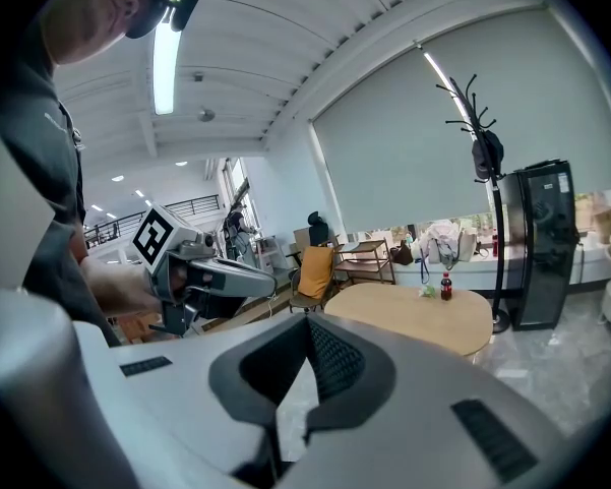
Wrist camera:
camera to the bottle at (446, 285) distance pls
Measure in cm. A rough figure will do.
The camera is 63 cm from the bottle at (446, 285).
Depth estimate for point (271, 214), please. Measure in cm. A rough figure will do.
326 cm, roughly.
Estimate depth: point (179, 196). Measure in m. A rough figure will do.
Roughly 5.11 m from the viewpoint.
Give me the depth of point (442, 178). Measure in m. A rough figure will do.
I'd say 1.06 m.
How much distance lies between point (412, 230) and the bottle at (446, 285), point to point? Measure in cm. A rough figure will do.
Straight line: 101 cm.
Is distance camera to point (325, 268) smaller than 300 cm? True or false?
true
